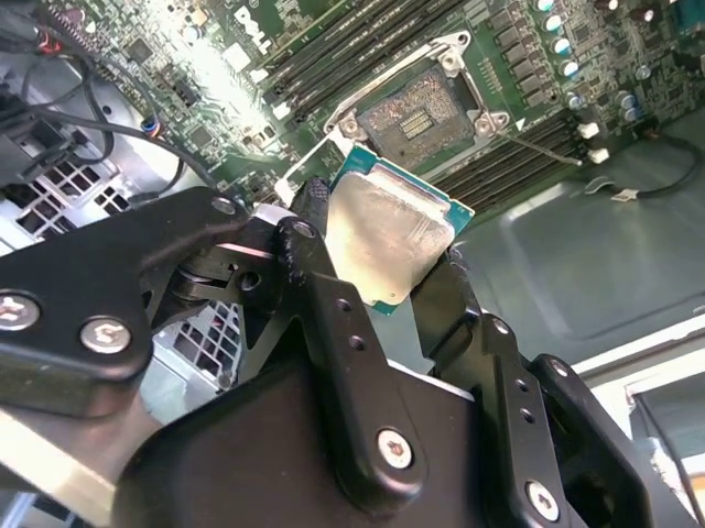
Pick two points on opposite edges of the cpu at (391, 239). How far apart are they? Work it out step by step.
Physical size: about 4.1 cm
Endpoints: (329, 202), (433, 264)
Size in pixels = sqrt((433 - 329)^2 + (264 - 202)^2) = 121 px
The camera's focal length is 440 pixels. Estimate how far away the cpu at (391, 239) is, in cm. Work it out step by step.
Distance = focal length * physical size / size in pixels = 440 * 4.1 / 121 = 14.9 cm
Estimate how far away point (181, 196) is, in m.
0.10
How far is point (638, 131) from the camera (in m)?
0.28
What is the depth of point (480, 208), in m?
0.31
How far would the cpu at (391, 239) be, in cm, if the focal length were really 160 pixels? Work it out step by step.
Distance = focal length * physical size / size in pixels = 160 * 4.1 / 121 = 5.4 cm
